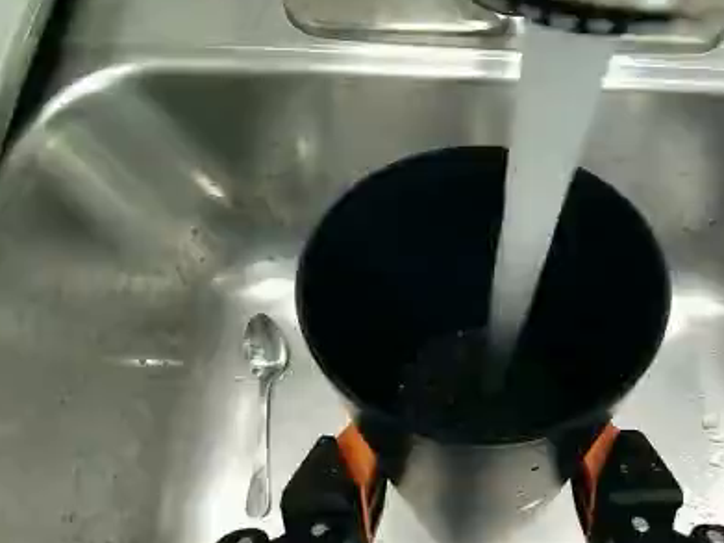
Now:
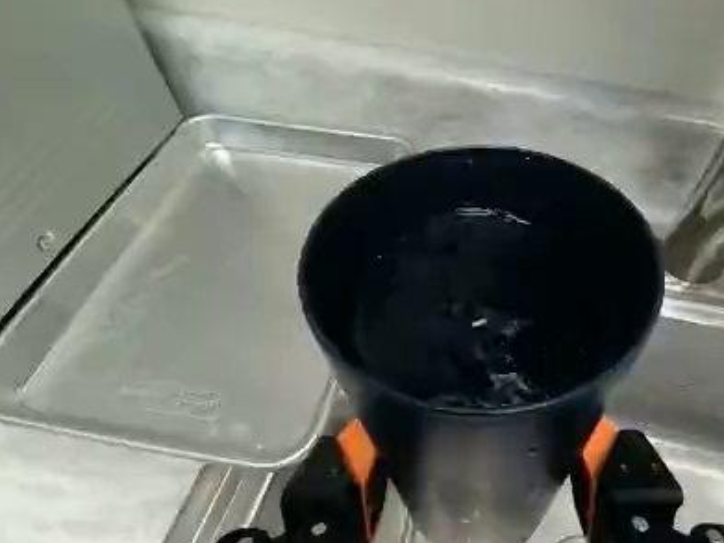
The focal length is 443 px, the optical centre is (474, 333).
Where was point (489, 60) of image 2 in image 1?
out of view
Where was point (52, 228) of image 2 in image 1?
out of view
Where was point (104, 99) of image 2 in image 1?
out of view
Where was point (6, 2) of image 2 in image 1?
out of view
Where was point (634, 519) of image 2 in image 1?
on the gripper
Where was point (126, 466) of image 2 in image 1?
out of view
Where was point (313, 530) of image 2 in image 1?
on the gripper
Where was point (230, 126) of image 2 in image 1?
out of view
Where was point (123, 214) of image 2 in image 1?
out of view
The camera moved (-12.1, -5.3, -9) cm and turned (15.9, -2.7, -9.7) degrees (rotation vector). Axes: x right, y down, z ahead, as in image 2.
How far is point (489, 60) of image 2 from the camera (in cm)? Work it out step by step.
Match in image 1: out of view, so can't triangulate
Estimated depth ≈ 38.3 cm
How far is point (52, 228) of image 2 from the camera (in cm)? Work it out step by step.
Match in image 1: out of view, so can't triangulate
Estimated depth ≈ 31.6 cm
